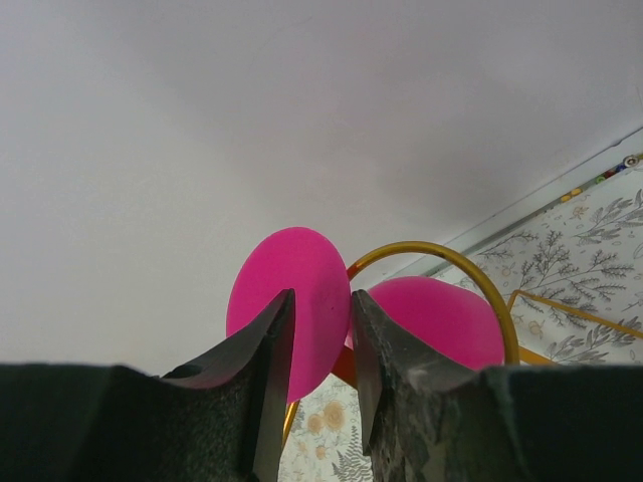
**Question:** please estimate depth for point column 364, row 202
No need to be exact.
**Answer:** Close to 40 centimeters.

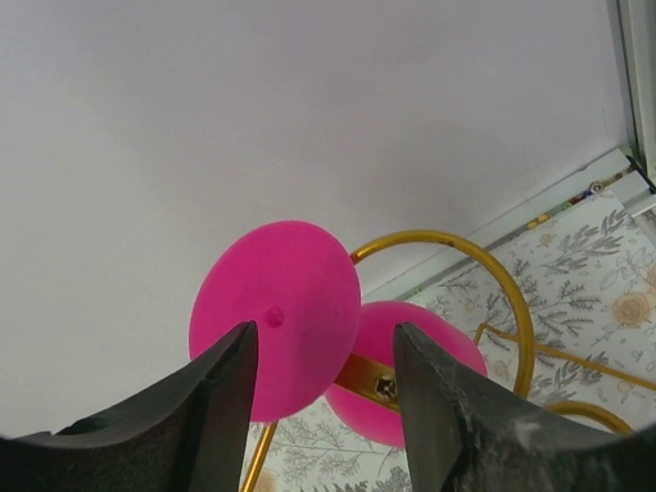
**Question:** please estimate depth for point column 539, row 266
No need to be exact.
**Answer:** Close to 48 centimeters.

